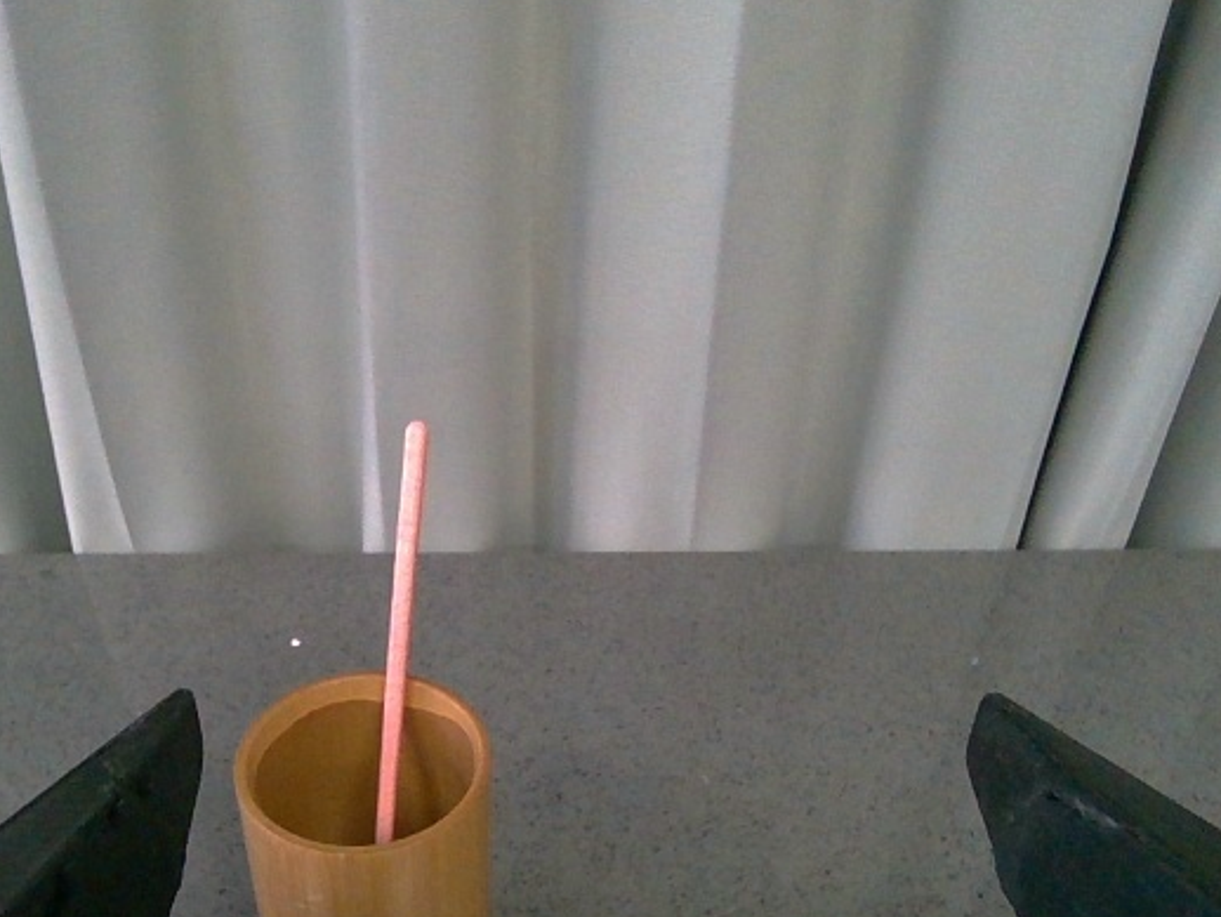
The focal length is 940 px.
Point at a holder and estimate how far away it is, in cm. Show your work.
Location: (366, 885)
Edges: (251, 867), (489, 867)
Span in the image = 489 - 251 = 238 px
Physical span ≈ 7.7 cm
Depth = focal length × physical span / span in the image = 940 × 7.7 / 238 = 30.4 cm
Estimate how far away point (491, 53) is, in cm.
49.7
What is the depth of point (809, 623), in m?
0.583
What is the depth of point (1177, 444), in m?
0.635
